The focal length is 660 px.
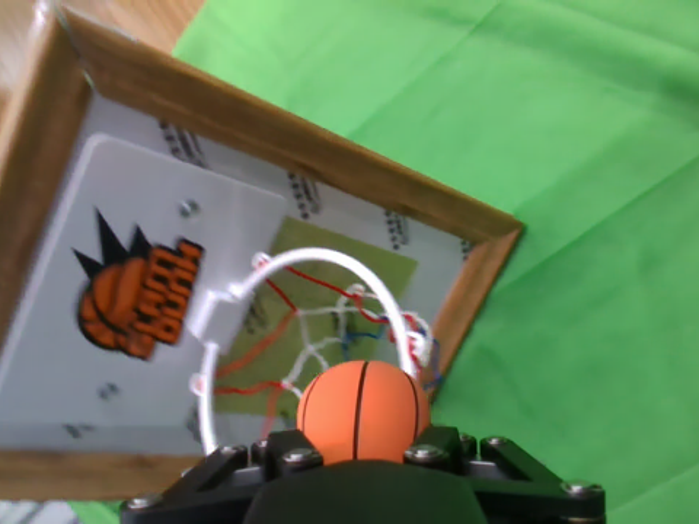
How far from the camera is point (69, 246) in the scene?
305mm

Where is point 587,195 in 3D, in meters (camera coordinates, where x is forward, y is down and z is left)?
(0.487, -0.050, -0.179)

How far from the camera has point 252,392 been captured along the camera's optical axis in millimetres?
396

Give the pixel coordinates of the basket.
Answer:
[306,335]

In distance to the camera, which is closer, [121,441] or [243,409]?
[121,441]

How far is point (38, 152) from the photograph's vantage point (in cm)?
28.0

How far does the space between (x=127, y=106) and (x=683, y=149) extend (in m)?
0.374

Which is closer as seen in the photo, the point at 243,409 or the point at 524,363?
the point at 243,409

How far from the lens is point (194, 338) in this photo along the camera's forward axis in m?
0.359

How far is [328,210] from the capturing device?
0.385 m

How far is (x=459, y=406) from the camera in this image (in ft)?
1.738

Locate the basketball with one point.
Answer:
(361,411)

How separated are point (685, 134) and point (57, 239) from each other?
1.344 ft

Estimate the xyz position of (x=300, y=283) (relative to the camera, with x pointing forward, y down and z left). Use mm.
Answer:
(387, 12, 29)

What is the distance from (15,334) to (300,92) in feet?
1.134

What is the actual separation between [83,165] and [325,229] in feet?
0.459

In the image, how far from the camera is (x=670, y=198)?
1.526 ft

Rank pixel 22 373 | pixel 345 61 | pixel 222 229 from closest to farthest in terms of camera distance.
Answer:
pixel 22 373, pixel 222 229, pixel 345 61

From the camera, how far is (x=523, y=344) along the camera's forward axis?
0.509 meters
